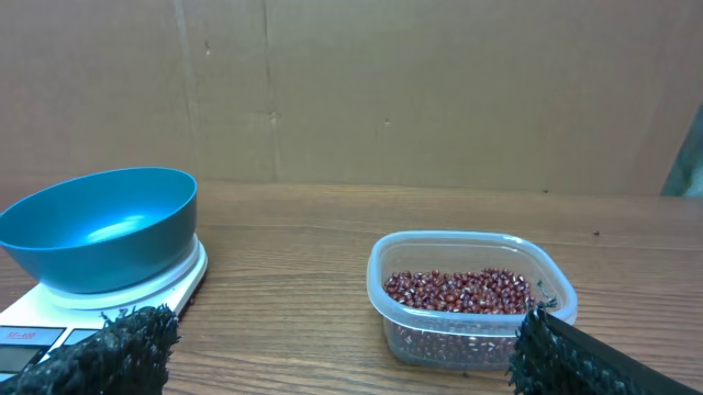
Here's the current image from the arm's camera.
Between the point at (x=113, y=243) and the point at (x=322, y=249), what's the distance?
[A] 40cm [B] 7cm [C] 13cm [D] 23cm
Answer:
[D] 23cm
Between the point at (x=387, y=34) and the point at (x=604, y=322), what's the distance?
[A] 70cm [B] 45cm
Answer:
[B] 45cm
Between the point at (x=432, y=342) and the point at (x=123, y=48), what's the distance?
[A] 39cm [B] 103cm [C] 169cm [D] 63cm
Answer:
[D] 63cm
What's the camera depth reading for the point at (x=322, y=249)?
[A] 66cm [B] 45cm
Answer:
[B] 45cm
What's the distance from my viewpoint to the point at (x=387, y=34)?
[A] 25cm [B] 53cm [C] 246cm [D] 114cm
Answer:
[B] 53cm
